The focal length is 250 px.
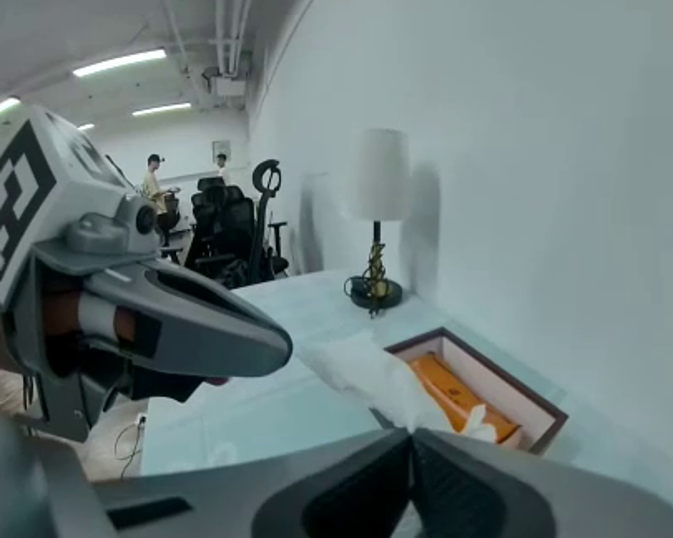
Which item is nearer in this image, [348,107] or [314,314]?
[314,314]

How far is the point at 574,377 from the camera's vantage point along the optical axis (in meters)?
0.249

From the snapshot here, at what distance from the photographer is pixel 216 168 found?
16.526ft

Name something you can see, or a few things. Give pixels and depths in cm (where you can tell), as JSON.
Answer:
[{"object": "box", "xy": [482, 389], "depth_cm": 25.1}, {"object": "tissue", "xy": [386, 387]}]

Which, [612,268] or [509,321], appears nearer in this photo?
[612,268]

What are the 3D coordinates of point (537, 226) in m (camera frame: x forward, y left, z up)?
(0.302, -0.298, 0.076)

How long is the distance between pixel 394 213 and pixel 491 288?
23.8 cm

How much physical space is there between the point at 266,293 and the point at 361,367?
629 millimetres

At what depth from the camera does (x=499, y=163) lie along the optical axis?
1.155 ft

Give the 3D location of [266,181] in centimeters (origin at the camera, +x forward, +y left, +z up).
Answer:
(134.4, 37.3, 45.2)

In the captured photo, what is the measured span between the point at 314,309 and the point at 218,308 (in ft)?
1.610

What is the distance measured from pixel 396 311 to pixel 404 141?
0.365m

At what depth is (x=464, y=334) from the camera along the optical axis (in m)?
0.452

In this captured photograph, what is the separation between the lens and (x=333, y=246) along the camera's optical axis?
1.176m

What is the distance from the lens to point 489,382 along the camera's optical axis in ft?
0.795

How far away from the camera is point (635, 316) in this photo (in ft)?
0.548

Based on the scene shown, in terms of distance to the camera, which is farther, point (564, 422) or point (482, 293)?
point (482, 293)

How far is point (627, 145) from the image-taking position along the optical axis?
16.1 cm
